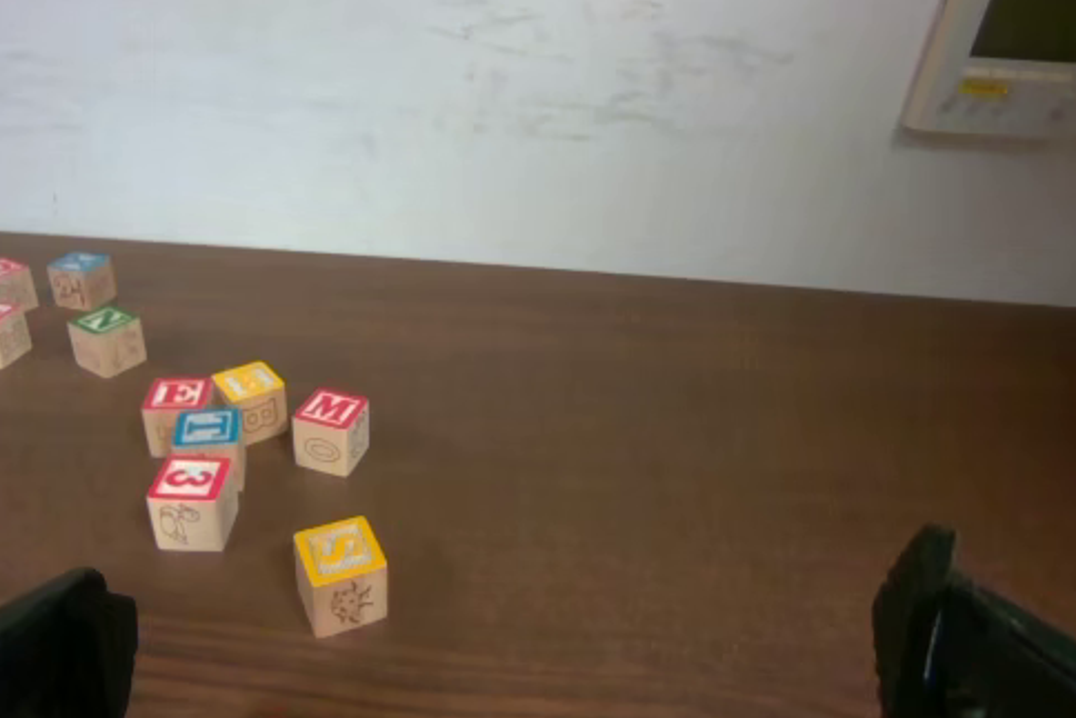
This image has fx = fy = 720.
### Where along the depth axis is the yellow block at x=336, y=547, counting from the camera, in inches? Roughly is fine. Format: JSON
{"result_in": 11}

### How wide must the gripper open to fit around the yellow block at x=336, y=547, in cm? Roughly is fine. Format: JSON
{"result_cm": 3}

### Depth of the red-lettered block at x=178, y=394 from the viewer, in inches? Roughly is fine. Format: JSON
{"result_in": 15}

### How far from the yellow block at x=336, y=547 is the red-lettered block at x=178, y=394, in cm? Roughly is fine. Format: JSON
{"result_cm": 14}

